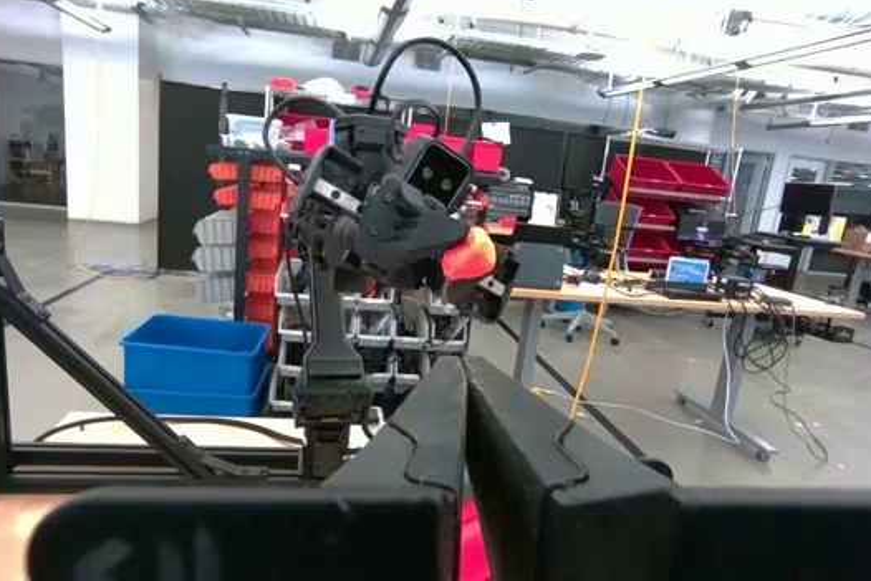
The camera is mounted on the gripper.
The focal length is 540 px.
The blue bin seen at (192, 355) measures 0.5 m across.
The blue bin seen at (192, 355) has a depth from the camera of 2.1 m.
